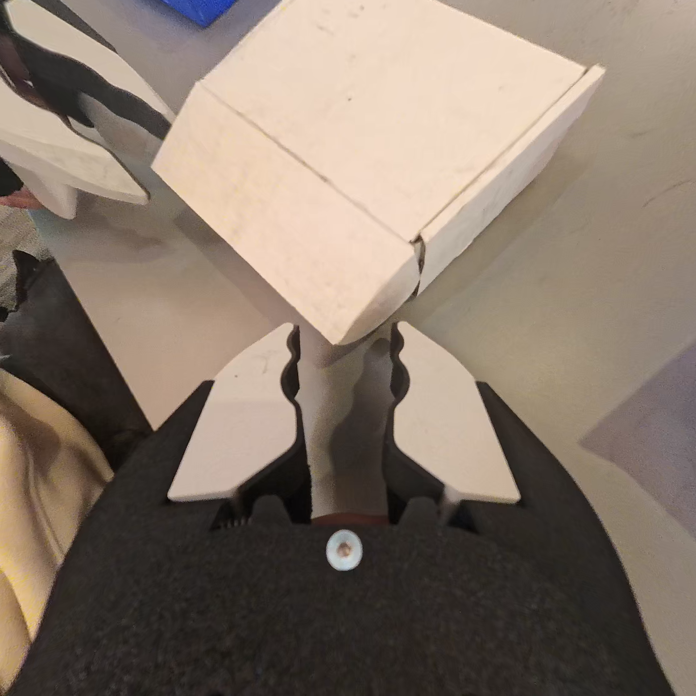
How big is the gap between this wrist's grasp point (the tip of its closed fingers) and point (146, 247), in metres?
0.164

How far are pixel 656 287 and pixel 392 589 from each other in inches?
7.42

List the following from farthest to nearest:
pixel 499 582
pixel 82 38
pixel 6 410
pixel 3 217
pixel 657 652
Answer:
pixel 3 217
pixel 6 410
pixel 82 38
pixel 657 652
pixel 499 582

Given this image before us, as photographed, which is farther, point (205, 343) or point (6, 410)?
point (6, 410)

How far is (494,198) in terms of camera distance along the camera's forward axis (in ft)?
0.433

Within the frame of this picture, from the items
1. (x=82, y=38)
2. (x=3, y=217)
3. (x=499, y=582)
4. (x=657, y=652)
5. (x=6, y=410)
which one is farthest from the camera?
(x=3, y=217)

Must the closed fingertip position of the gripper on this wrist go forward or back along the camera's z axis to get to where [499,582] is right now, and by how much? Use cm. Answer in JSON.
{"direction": "back", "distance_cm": 9.8}

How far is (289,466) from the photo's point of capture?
7.0 centimetres

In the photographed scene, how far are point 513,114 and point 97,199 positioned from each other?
0.912 ft

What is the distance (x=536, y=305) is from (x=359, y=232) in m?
0.102

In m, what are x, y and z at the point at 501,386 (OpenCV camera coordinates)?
(0.076, 0.019, 0.146)

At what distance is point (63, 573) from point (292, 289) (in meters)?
0.106

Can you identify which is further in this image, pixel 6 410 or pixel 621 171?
pixel 6 410

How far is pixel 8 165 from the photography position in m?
0.152

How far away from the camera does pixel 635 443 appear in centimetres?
13.1

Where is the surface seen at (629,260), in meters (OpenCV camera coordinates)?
(0.144, -0.045, 0.149)

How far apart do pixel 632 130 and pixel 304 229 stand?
0.197m

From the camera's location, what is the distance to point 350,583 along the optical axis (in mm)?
45

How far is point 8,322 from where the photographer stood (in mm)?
296

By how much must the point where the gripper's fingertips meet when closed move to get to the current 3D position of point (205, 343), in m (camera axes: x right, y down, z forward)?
(-0.086, 0.007, 0.035)

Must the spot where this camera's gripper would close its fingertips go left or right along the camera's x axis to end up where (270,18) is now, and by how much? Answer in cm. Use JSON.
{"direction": "left", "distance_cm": 3.9}

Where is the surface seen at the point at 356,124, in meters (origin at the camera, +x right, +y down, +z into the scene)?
(0.004, -0.099, 0.129)

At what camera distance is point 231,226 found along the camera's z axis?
14.2 cm

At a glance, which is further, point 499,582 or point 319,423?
point 319,423

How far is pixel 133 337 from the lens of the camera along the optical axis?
18.8 cm

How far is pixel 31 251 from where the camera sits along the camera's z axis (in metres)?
1.161

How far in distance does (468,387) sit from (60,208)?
8.98 inches
